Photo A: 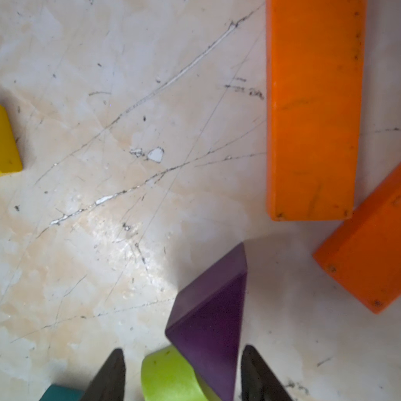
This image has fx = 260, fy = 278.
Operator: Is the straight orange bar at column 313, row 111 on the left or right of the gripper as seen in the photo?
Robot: right
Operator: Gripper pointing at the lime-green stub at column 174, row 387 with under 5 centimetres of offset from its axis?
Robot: yes
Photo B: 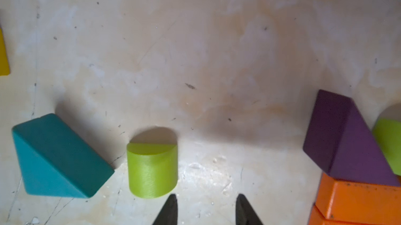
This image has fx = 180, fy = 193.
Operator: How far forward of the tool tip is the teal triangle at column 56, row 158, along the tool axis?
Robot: 2.3 centimetres
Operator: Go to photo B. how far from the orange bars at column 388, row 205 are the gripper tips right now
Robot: 12.6 centimetres
